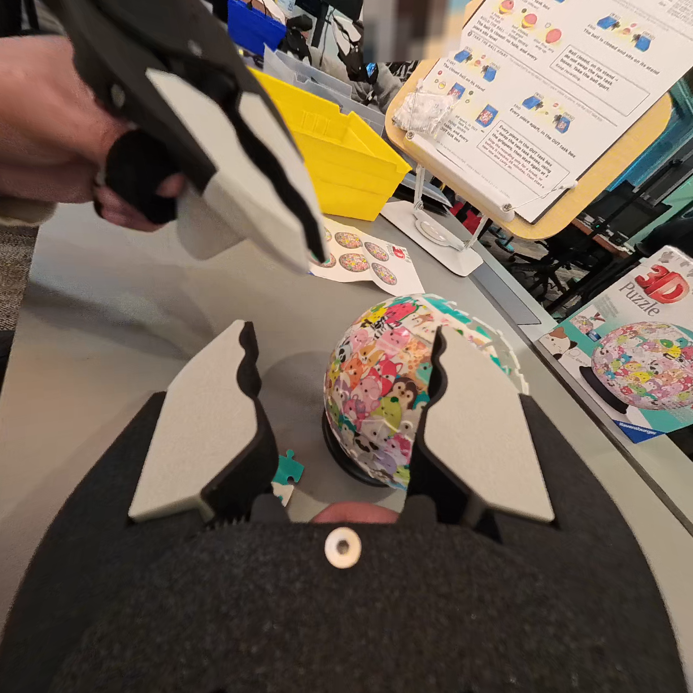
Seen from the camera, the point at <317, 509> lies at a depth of 0.194 metres.
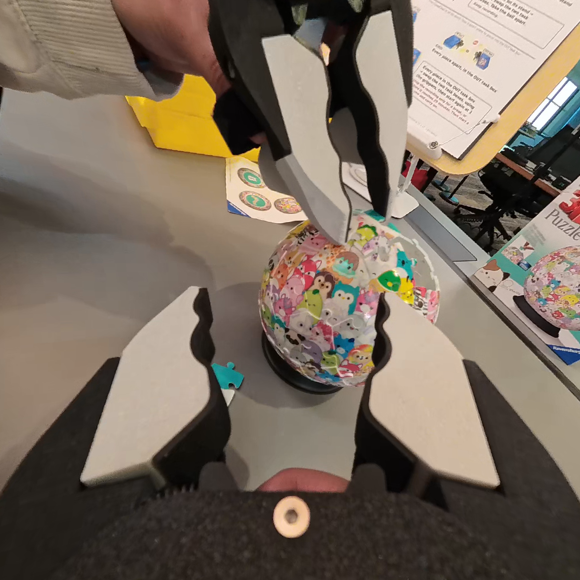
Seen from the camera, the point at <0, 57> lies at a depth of 0.180 metres.
